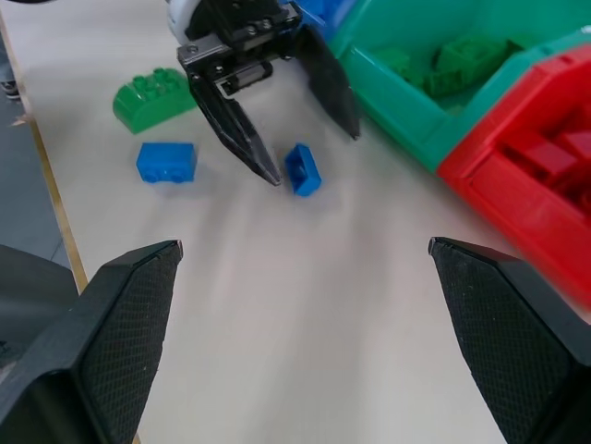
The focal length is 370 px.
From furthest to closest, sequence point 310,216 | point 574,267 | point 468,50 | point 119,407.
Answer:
point 468,50 → point 310,216 → point 574,267 → point 119,407

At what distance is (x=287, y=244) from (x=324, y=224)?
0.082 feet

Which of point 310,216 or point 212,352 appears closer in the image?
point 212,352

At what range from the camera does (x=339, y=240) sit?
0.20 m

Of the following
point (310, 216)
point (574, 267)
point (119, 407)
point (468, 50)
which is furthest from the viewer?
point (468, 50)

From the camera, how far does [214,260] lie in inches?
7.64

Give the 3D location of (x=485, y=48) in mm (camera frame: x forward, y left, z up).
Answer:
(276, -149, 131)

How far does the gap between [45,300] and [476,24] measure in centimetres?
47.0

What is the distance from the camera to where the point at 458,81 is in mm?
273

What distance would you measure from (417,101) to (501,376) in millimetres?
169

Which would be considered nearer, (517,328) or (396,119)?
(517,328)

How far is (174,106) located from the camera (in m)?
0.26

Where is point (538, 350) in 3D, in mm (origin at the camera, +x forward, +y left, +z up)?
(61, -42, -22)

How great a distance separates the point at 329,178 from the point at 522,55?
0.381 feet

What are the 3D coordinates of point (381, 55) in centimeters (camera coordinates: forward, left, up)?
(25.2, -6.3, 11.5)

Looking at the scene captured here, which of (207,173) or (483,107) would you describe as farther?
(207,173)

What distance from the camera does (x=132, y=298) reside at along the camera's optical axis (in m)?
0.07

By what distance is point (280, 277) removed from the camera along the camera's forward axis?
0.19m

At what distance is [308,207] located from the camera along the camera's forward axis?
21.6 cm

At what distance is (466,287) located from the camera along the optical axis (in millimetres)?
84

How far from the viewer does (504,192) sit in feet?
0.58

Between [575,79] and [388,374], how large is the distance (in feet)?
0.55
